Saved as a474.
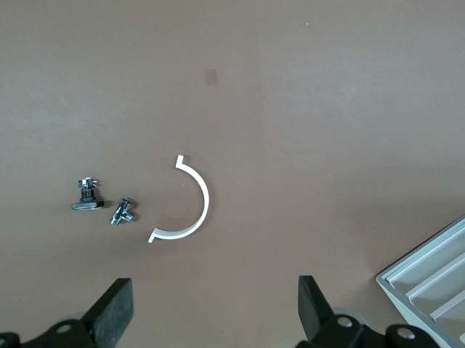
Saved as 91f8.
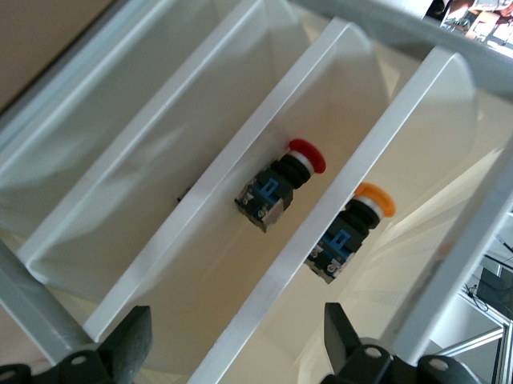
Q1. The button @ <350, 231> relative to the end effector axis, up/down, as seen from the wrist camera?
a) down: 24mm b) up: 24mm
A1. b

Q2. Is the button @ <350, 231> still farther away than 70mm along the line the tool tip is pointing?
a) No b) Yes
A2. b

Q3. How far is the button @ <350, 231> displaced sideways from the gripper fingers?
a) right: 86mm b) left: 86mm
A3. a

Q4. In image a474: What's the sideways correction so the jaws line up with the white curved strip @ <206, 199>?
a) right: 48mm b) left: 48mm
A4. b

